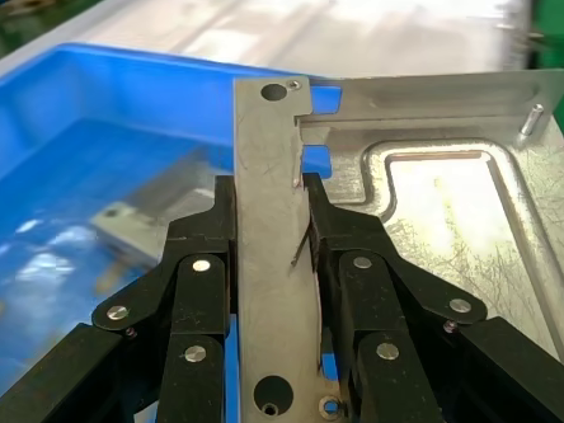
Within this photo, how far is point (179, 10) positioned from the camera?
714 millimetres

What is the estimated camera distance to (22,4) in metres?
4.259

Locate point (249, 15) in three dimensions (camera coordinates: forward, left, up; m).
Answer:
(0.676, 0.041, 0.244)

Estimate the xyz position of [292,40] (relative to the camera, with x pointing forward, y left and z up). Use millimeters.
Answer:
(611, -11, 192)

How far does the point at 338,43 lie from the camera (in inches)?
23.24

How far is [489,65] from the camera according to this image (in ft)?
1.672

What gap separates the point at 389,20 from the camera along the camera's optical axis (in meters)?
0.615

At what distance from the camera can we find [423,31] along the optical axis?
1.912 ft

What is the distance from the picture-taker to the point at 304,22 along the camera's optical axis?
2.105ft

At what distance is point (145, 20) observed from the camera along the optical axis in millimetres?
707

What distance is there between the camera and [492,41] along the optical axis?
547 mm
